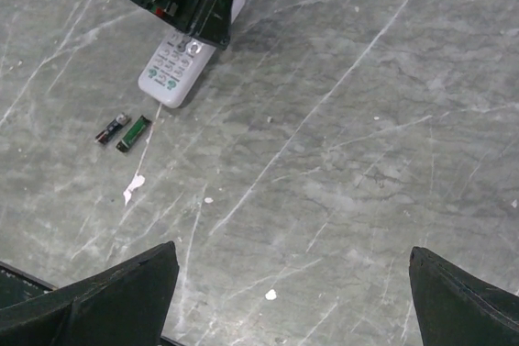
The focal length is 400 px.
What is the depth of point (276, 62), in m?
0.379
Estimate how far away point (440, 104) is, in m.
0.343
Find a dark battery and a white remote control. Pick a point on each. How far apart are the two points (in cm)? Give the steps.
Dark battery: at (140, 126), depth ≈ 39.4 cm
White remote control: at (181, 57), depth ≈ 37.6 cm
Gap in the image plane ≈ 7.7 cm
Depth gap = 39.4 − 37.6 = 1.8 cm
Straight-line distance = √(gap in the image plane² + depth gap²) = √(7.7² + 1.8²) = 7.9 cm
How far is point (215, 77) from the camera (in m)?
0.391
